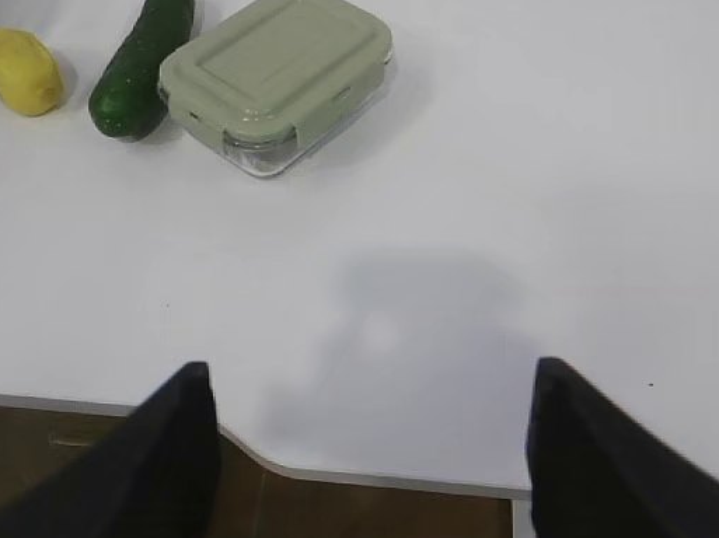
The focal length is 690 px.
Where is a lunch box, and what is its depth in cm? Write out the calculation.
Position in the image: (278, 70)
Edges: (193, 135), (372, 15)
Apparent size = √((372 - 193)² + (135 - 15)²) = 216 px
True size ≈ 14.1 cm
Depth = focal length · true size / apparent size = 690 · 14.1 / 216 = 45.0 cm
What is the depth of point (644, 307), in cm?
40.0
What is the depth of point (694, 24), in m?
0.55
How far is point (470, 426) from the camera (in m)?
0.36
